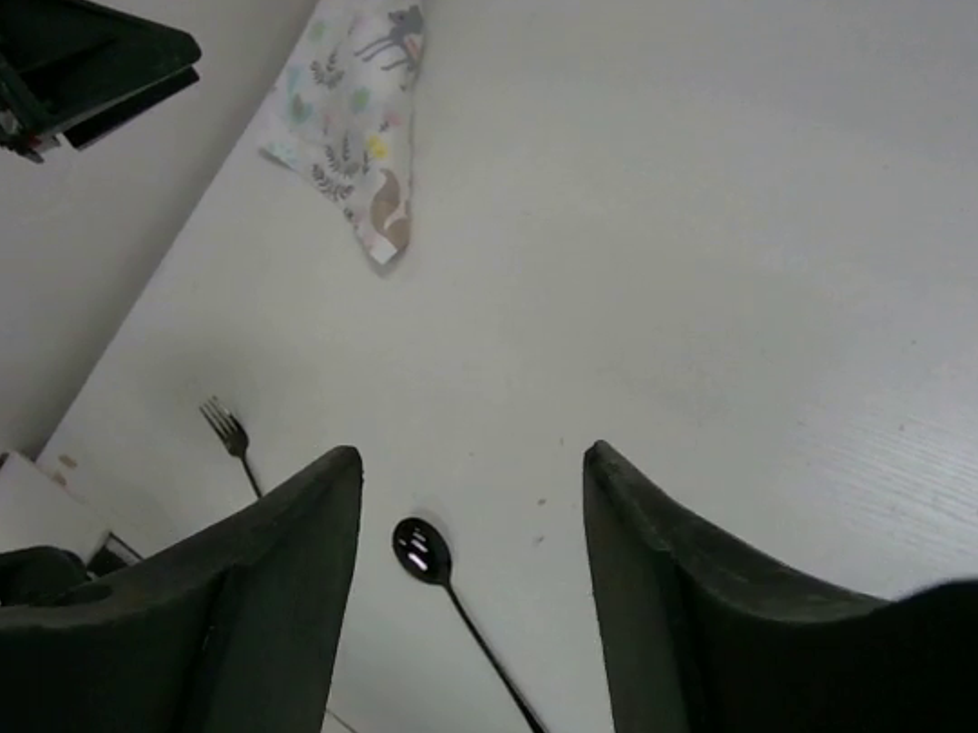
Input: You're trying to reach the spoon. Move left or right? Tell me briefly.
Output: Measured against the claw, the spoon lies left.
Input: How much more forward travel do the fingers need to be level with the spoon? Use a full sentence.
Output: In the pointing direction, the distance still to close between the jaws and the spoon is 5.9 inches.
